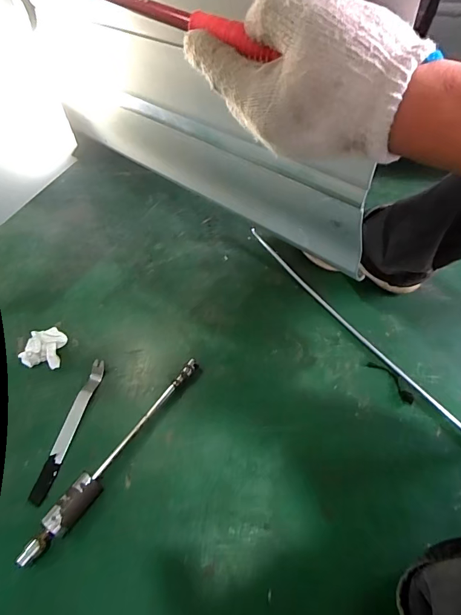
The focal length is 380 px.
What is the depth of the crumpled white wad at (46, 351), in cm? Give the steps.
Edges: (18, 357), (67, 337)
Physical span across the line of sight: about 10.2 cm
Apparent span = sqrt((67 - 18)^2 + (357 - 337)^2) = 53 px
Depth = focal length * physical span / apparent span = 380 * 10.2 / 53 = 73.1 cm
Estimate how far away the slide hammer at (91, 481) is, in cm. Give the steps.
Edges: (197, 362), (18, 566)
Physical span across the line of sight: about 43.9 cm
Apparent span = sqrt((197 - 18)^2 + (566 - 362)^2) = 271 px
Depth = focal length * physical span / apparent span = 380 * 43.9 / 271 = 61.6 cm
